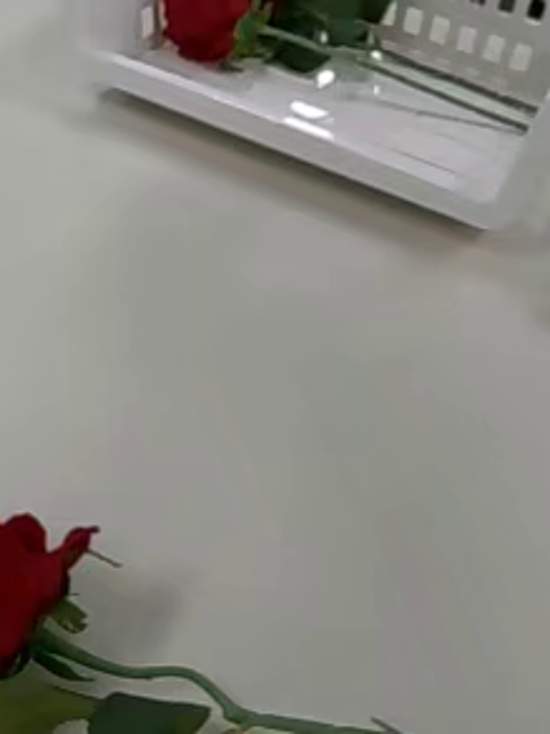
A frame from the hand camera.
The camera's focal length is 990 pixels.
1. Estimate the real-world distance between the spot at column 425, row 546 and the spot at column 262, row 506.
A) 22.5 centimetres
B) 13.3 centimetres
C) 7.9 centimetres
C
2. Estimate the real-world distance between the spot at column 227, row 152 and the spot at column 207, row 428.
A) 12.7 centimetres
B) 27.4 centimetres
B
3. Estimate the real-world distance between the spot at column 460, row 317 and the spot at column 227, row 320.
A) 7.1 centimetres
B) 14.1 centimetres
B
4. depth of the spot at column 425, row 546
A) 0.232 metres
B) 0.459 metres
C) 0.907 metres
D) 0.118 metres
B
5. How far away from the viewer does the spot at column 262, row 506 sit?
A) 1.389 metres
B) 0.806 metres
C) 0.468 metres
C
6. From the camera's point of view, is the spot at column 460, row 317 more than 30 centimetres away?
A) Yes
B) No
A
